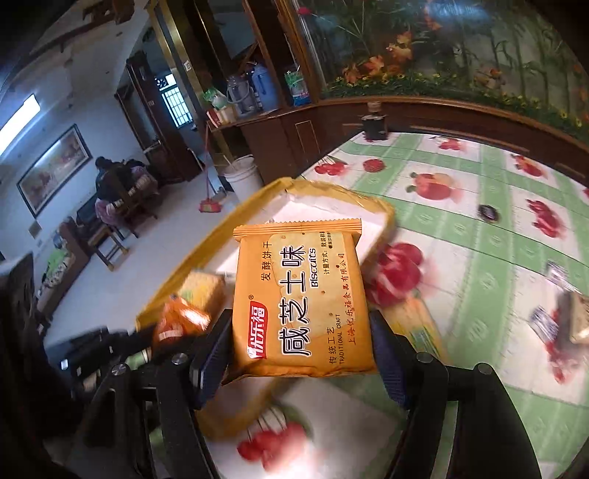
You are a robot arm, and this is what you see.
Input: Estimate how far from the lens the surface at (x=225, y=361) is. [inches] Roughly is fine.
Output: 3 in
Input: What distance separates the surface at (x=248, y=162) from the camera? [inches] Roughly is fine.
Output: 70 in
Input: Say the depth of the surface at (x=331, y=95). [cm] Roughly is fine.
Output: 110 cm
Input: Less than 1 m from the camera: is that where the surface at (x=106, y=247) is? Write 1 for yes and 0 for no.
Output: 0
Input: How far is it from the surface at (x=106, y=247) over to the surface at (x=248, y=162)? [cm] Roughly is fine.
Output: 276 cm
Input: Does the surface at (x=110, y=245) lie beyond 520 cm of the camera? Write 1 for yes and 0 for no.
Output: 0
